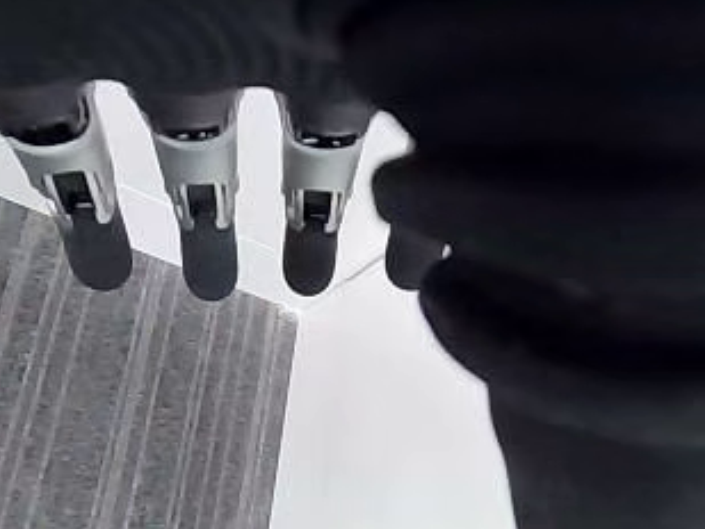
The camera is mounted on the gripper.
- If you measured from the camera, how much farther would the surface at 306,393 be than the surface at 220,242?
- 47.5 cm.
- From where this photo was taken, how far away is the surface at 553,313?
- 6.0 cm.
- Could you check which is nearer to the camera, the surface at 477,288 or the surface at 122,320?
- The surface at 477,288.
- Looking at this photo, what's the depth of the surface at 290,429?
- 65.1 cm.
- Please determine how far apart the surface at 133,498 and the surface at 122,320 are.
- 15.7 cm.
- what is distance of the surface at 133,498 to the camera
- 57.1 cm.
